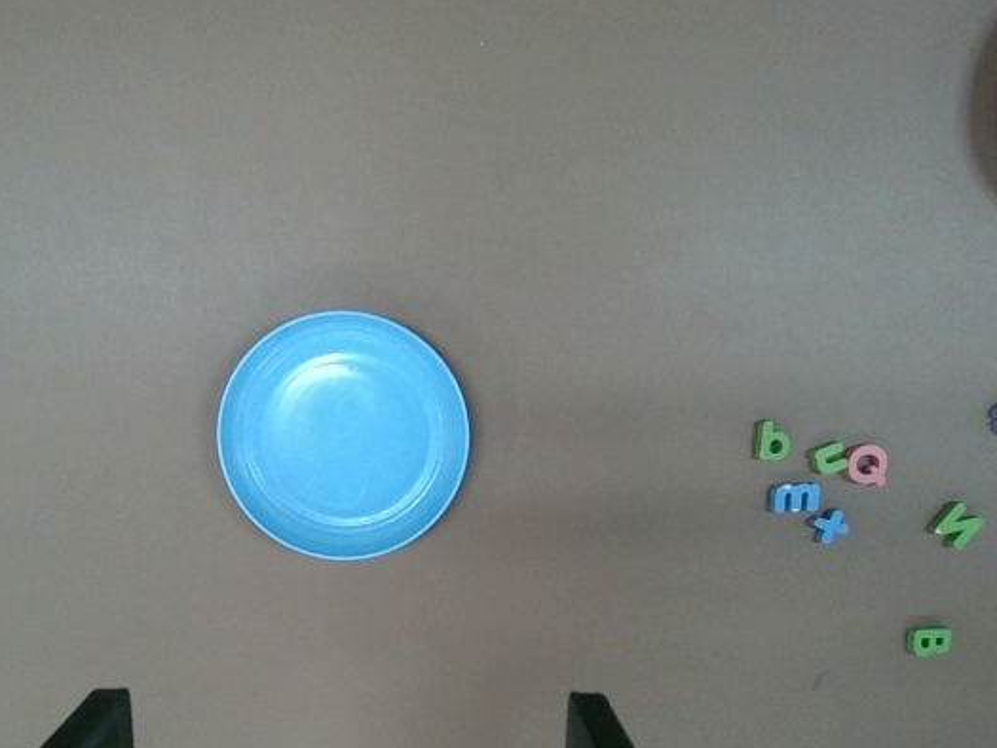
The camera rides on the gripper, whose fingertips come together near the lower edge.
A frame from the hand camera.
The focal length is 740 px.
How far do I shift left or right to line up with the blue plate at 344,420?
left 0.032 meters

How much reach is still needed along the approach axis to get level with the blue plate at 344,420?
0.443 meters

